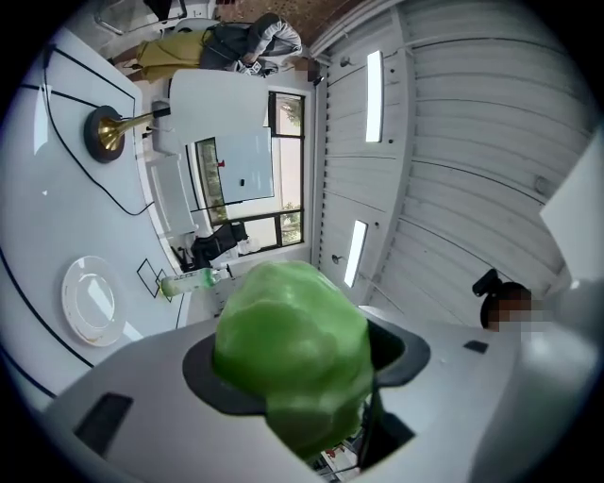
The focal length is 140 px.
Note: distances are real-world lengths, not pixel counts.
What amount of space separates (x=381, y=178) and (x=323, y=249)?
7.666 ft

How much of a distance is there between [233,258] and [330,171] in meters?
2.64

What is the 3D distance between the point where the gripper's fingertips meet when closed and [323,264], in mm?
3885

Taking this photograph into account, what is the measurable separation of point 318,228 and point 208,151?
293.4cm

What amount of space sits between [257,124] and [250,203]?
115.71 inches

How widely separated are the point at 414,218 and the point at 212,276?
6.462 feet

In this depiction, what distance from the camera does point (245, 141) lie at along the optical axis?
1.86 metres

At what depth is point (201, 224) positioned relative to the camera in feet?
7.92

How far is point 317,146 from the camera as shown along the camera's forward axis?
8.465ft

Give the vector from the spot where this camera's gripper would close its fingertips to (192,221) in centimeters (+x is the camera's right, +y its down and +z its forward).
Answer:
(-55.7, -15.4, 48.6)

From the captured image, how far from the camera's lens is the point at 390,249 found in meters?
1.87

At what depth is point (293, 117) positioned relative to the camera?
2422 millimetres

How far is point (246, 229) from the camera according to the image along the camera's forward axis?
10.309 feet

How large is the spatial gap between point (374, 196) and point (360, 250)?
0.83 meters

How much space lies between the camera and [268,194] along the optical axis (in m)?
2.45

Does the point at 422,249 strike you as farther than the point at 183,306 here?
Yes

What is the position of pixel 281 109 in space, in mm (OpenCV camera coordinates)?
(-437, -2667, 2256)

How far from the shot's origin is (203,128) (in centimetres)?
20.7

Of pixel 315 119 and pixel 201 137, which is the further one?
pixel 315 119

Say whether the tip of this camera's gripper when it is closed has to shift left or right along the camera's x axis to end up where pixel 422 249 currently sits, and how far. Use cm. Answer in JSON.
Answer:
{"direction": "right", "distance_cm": 142.5}

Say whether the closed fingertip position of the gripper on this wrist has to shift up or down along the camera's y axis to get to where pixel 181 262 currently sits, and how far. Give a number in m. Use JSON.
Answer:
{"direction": "down", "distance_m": 0.240}

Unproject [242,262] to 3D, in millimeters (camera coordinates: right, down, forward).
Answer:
(-1417, 493, 3129)

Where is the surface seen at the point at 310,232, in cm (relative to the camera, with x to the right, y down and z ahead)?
(19.8, -23.3, 368.4)

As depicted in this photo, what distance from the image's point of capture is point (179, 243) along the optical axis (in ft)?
5.94

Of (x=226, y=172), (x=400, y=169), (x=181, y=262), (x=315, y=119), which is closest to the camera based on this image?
(x=400, y=169)

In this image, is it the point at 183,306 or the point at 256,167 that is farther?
the point at 256,167

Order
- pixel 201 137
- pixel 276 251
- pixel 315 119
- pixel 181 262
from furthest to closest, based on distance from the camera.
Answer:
pixel 276 251
pixel 315 119
pixel 181 262
pixel 201 137
